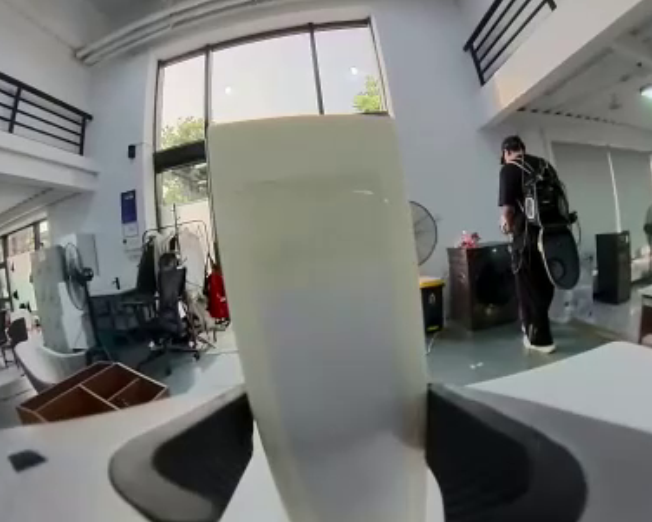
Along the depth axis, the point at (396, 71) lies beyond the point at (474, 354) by 3 feet.
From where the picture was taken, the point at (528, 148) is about 9 feet away.
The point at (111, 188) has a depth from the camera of 10 feet.
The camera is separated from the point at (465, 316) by 8 feet.
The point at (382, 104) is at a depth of 11 feet.
